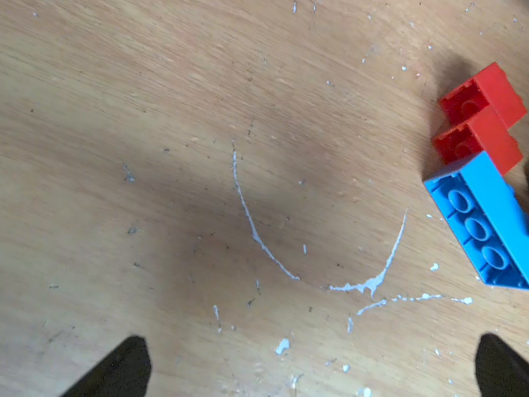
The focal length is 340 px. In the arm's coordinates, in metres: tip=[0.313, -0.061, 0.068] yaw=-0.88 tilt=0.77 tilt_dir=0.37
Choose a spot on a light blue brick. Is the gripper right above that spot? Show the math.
Light blue brick: at (474, 198)
Spot straight below the gripper: (262, 313)
Offset right in the picture ~ 0.098 m
Offset up in the picture ~ 0.050 m
Picture right, in the arm's axes = (cos(yaw), sin(yaw)) = (cos(-0.88), sin(-0.88)) = (0.637, -0.771)
Picture up, in the arm's axes = (-sin(yaw), cos(yaw)) = (0.771, 0.637)
Move = offset right * picture right + offset up * picture up = 0.098 * (0.637, -0.771) + 0.050 * (0.771, 0.637) = (0.101, -0.044) m
Goal = tip + move = (0.313, -0.061) + (0.101, -0.044) = (0.414, -0.105) m
Length of the move = sqrt(0.101**2 + (-0.044)**2) = 0.110 m
Lined up (within 0.02 m)? 0.110 >= 0.02, so no
